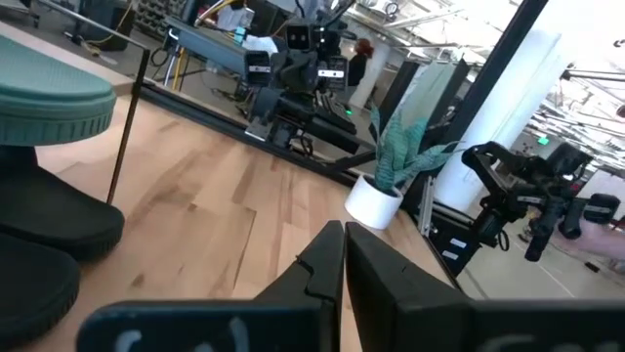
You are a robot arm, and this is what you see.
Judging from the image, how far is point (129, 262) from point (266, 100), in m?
around 0.505 meters

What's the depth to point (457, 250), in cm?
around 89.8 centimeters

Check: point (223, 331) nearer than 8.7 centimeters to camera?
yes

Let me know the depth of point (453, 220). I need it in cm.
around 88.4 centimeters

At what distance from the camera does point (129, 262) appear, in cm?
around 28.4 centimeters

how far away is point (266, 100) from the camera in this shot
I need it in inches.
around 28.2 inches

